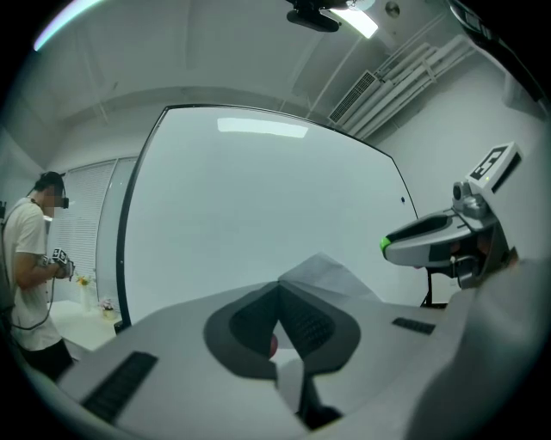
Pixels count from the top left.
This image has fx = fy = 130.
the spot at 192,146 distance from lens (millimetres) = 241
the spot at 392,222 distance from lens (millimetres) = 396
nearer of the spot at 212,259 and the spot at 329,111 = spot at 212,259
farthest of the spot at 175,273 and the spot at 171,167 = spot at 171,167
